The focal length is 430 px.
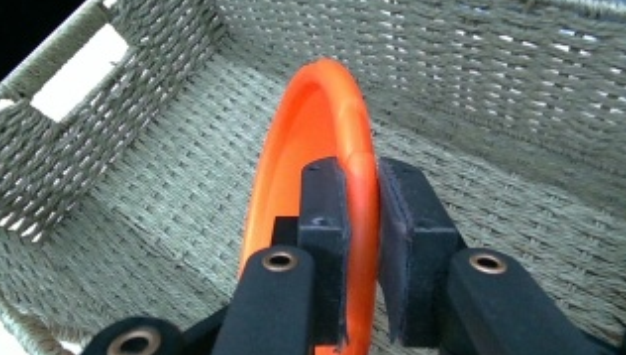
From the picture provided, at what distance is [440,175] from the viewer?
295 mm

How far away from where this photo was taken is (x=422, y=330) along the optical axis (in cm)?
7.8

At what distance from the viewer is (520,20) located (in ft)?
0.717

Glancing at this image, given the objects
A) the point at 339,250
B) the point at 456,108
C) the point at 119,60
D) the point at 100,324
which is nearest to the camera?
the point at 339,250

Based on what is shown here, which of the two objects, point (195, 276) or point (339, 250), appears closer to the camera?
point (339, 250)

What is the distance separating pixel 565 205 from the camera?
0.875 ft

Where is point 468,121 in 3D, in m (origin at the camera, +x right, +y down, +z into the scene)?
(0.112, -0.040, 0.309)

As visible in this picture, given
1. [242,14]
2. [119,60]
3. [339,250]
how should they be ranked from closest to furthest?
[339,250] → [119,60] → [242,14]

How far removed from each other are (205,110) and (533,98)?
25.8 centimetres

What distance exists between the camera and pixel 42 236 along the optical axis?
347 mm

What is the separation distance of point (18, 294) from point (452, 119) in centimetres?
28.9

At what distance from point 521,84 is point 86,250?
33.6 centimetres

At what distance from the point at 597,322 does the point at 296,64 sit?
282 mm

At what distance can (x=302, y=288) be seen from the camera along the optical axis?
0.064 metres

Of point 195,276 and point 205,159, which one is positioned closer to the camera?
point 195,276

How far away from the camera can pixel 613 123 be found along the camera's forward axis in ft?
0.784

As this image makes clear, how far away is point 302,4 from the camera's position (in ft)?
1.025

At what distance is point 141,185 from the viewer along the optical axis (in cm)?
35.6

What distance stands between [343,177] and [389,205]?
0.043 feet

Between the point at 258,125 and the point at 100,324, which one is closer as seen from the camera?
the point at 100,324

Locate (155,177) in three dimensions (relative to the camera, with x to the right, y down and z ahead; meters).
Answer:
(-0.130, 0.000, 0.357)

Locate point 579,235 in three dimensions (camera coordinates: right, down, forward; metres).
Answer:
(0.159, 0.034, 0.257)

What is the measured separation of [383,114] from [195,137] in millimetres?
159
